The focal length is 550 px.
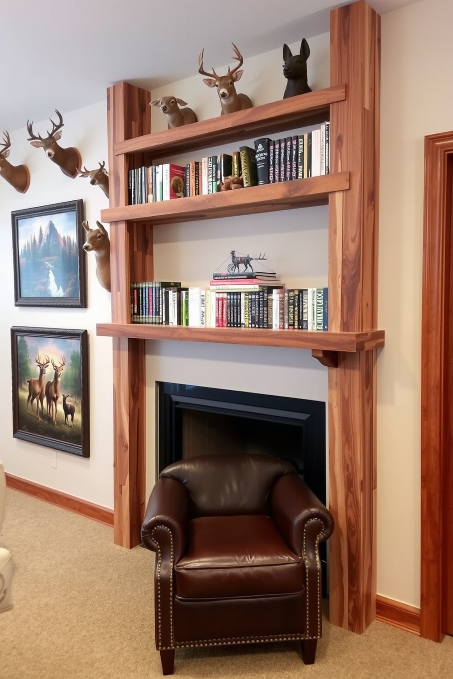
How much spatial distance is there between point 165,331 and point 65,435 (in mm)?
1431

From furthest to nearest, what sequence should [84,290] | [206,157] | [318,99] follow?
1. [84,290]
2. [206,157]
3. [318,99]

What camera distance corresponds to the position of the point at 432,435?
7.43 feet

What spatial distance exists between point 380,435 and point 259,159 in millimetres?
1345

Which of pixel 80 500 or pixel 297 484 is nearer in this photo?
pixel 297 484

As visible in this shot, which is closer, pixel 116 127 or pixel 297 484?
pixel 297 484

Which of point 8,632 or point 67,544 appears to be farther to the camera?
point 67,544

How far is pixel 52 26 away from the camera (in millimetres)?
2430

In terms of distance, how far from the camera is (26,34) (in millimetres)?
2502

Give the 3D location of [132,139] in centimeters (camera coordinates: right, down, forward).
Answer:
(-50, -106, 292)

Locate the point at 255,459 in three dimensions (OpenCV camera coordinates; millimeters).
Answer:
(138, 581, 2643)

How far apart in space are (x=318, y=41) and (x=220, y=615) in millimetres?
2463

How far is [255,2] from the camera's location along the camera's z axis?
222cm

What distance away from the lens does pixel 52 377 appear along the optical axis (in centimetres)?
381

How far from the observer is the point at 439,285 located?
7.24 ft

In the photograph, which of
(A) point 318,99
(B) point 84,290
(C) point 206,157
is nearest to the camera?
(A) point 318,99

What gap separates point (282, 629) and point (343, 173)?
5.93 feet

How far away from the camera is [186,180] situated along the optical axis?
2795 mm

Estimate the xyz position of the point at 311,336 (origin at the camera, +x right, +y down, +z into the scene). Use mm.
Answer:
(352, -14, 2262)

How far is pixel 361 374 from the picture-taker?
7.53 ft

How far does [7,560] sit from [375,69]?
2.30 metres

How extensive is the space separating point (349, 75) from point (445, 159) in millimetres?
511

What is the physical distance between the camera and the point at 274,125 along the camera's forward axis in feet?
8.34
